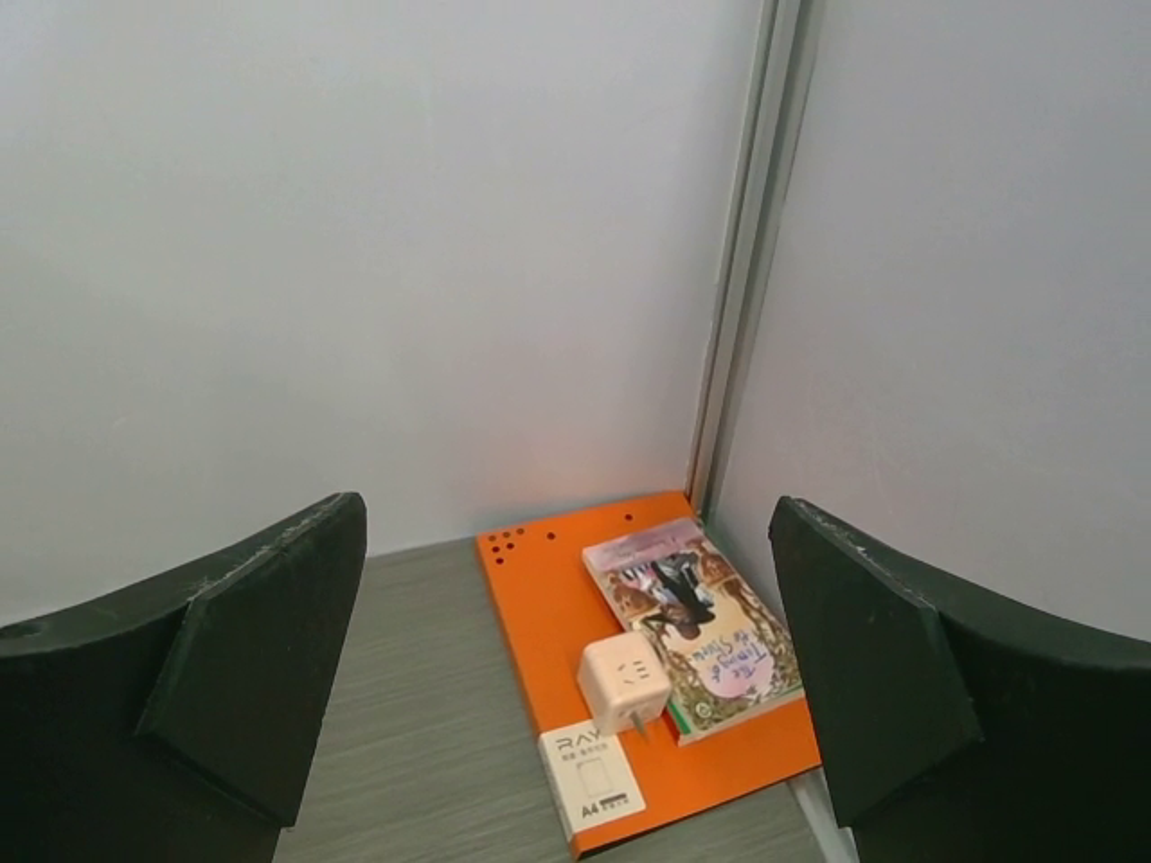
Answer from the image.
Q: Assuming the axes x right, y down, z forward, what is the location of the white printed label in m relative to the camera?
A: (0.008, 0.267, 0.548)
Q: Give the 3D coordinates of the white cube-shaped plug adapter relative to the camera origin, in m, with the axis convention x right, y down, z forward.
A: (0.037, 0.199, 0.550)
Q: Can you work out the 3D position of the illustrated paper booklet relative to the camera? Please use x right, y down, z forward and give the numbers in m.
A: (0.086, 0.144, 0.657)
